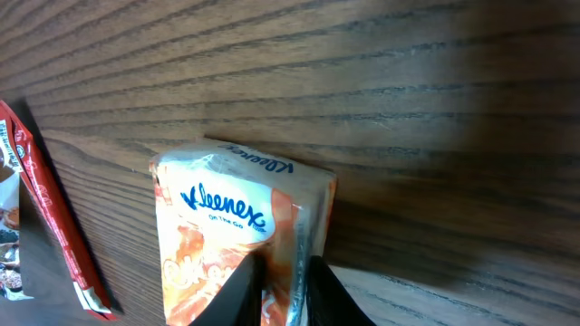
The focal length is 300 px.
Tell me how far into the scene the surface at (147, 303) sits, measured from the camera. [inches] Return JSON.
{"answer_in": 7.2}
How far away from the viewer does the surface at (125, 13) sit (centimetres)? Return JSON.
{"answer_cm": 10.8}
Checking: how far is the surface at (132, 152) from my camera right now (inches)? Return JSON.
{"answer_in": 5.3}
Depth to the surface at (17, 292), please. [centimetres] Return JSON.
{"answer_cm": 21.4}
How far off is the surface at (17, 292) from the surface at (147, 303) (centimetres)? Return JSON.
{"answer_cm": 11.5}
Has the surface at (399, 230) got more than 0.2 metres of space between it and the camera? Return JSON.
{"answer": false}
